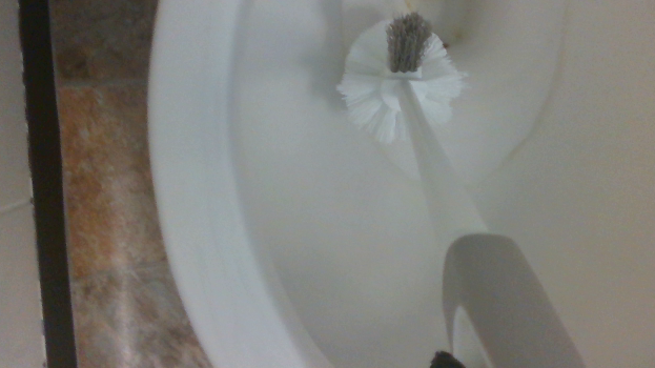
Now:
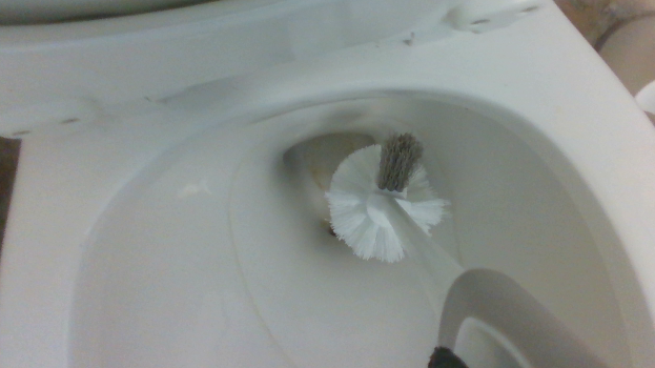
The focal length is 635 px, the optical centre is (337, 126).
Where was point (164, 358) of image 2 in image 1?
[286, 74]
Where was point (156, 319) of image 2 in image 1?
[286, 32]
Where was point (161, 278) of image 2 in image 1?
out of view
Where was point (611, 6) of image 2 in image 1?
out of view
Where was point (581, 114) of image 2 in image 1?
out of view
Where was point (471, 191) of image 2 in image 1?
out of view
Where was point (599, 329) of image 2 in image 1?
out of view
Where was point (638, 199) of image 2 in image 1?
out of view
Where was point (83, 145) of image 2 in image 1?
out of view
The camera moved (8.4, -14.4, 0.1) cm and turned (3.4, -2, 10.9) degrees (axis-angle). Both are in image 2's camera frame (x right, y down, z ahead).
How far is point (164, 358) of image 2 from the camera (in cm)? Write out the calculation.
Same point in image 1: (286, 74)
Lens distortion: small
Without the rotation = (286, 74) rotated by (-3.4, 2, -10.9) degrees = (303, 120)
Disparity in y = 120 - 358 = -238 px
Pixels from centre = 120 - 126 = -6 px
Depth = (focal length * move down - pixels from centre * move ahead) / disparity = (635 * (-14.4) - (-6) * 0.1) / (-238) = (-9144 - (-0.6)) / (-238) = -9143.4 / (-238) = 38.4 cm
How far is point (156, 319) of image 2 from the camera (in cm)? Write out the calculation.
Same point in image 1: (286, 32)
Lens distortion: small
Without the rotation = (286, 32) rotated by (-3.4, 2, -10.9) degrees = (295, 79)
Disparity in y = 79 - 319 = -240 px
Pixels from centre = 79 - 126 = -47 px
Depth = (focal length * move down - pixels from centre * move ahead) / disparity = (635 * (-14.4) - (-47) * 0.1) / (-240) = (-9144 - (-4.7)) / (-240) = -9139.3 / (-240) = 38.1 cm
